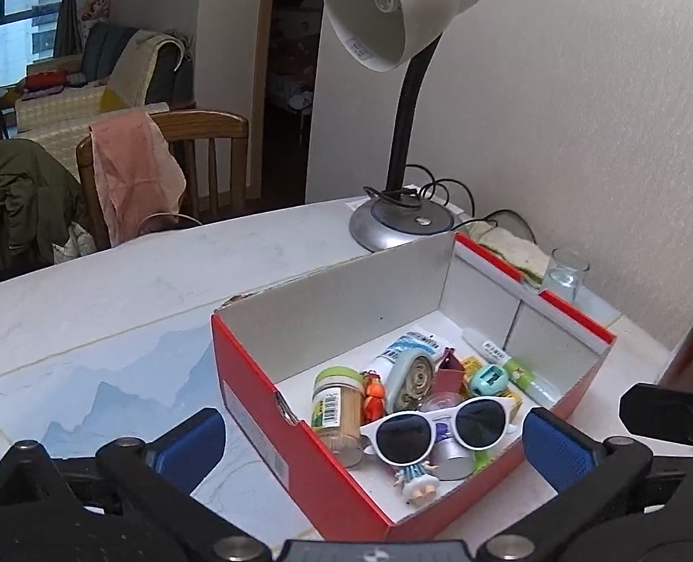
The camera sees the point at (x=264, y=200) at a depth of 2.418 m.
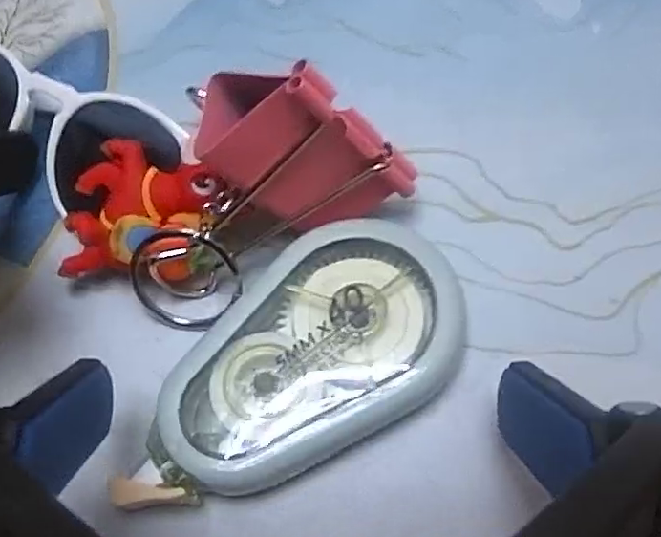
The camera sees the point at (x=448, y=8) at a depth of 0.234 m.
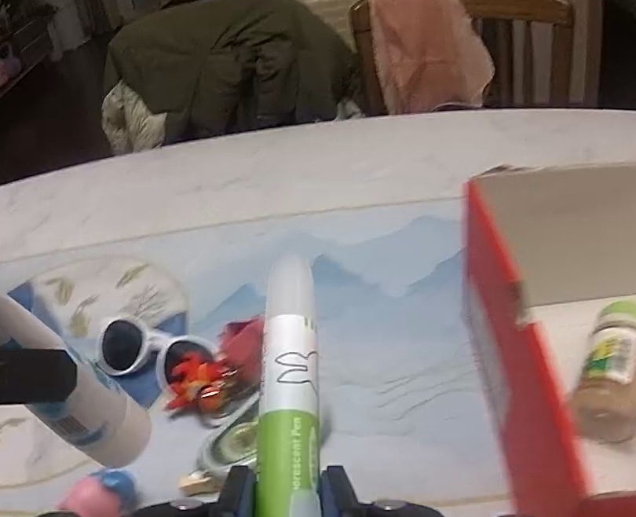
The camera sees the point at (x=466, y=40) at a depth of 1.118 m.
